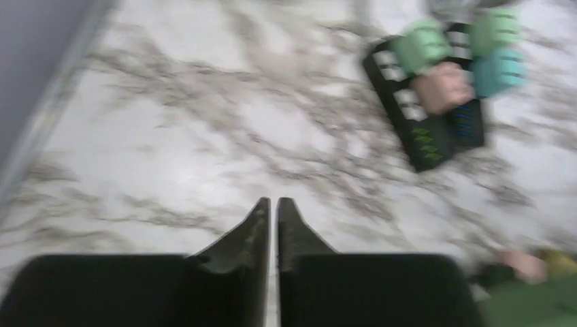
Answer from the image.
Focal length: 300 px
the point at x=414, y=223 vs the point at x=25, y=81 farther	point at x=414, y=223
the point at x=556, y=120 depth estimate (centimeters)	41.8
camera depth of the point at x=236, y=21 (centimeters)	32.9
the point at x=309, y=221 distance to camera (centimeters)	31.3
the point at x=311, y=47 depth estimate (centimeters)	34.6
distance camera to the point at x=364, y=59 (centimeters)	34.1
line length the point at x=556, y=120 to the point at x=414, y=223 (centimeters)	28.2
